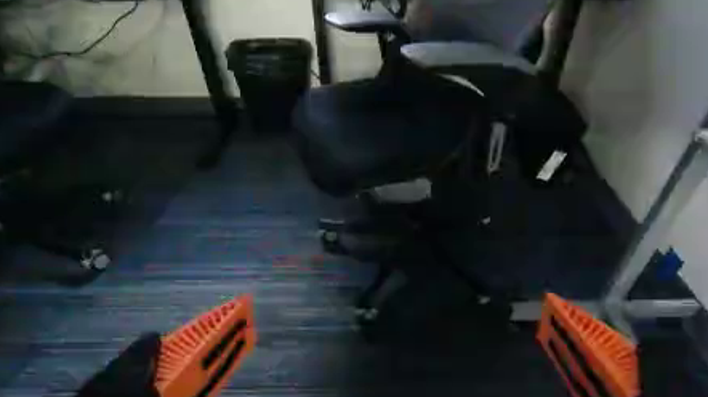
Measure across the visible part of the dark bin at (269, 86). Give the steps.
Actual size ≈ 43.5 cm
Edges: (269, 39), (269, 132)
Size in pixels = 132 - 39 = 93 px
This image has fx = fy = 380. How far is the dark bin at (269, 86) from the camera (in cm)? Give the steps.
Depth = focal length · actual size / size in pixels = 380 · 43.5 / 93 = 177.7 cm
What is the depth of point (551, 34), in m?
1.850
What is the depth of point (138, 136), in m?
1.893
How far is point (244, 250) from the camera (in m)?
1.351
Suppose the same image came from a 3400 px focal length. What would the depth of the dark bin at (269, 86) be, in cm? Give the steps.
Depth = focal length · actual size / size in pixels = 3400 · 43.5 / 93 = 1590.3 cm
